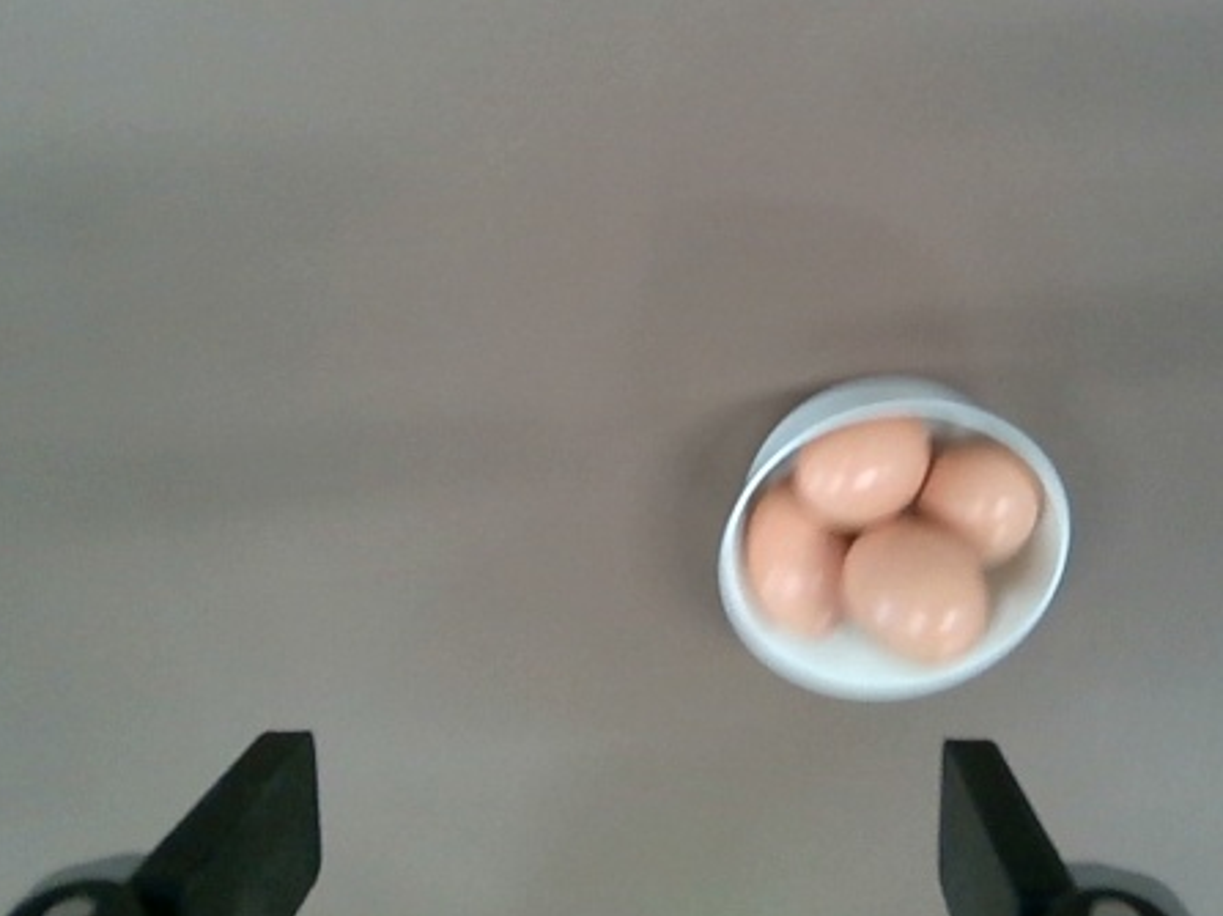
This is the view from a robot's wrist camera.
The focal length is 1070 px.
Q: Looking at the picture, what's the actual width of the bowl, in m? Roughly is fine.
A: 0.12
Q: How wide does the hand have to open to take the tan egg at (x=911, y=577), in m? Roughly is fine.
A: 0.05
